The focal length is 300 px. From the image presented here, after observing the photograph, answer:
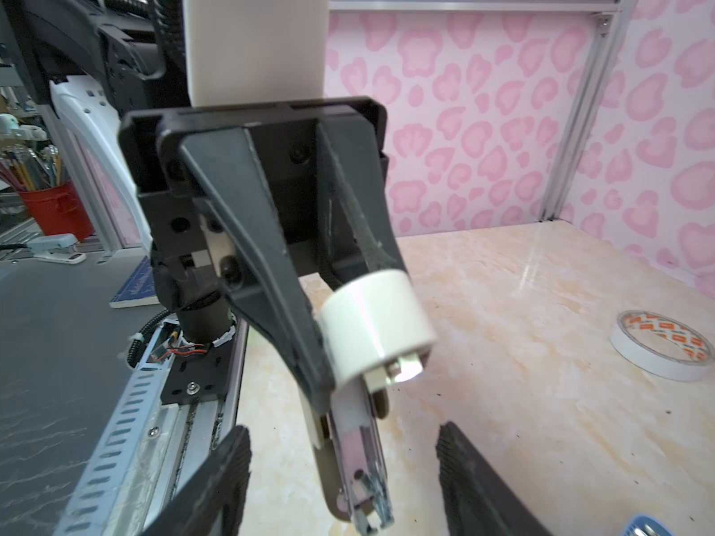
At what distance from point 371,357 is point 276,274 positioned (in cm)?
3.1

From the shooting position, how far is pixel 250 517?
0.24 meters

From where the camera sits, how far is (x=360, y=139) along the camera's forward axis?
0.344 ft

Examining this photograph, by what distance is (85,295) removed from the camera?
47.5cm

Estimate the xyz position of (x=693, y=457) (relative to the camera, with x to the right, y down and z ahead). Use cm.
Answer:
(30.9, 16.3, 29.2)

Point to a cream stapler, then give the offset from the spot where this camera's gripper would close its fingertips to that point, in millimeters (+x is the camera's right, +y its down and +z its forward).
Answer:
(374,320), offset (9, -41, -36)

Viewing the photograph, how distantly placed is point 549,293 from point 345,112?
0.50 meters

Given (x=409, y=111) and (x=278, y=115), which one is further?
(x=409, y=111)

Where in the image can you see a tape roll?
[662, 347]

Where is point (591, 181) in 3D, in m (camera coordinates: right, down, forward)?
(0.520, -0.181, 0.699)

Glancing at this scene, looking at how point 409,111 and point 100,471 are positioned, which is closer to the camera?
point 100,471

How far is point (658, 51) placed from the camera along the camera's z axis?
1.848 ft

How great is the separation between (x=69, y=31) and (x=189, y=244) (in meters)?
0.27

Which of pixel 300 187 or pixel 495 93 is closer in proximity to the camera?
pixel 300 187

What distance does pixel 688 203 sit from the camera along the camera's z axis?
1.764 feet

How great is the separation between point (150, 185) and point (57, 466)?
330mm

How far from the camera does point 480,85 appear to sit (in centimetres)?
63.3

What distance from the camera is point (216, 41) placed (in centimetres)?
9.5

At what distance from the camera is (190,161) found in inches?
3.32
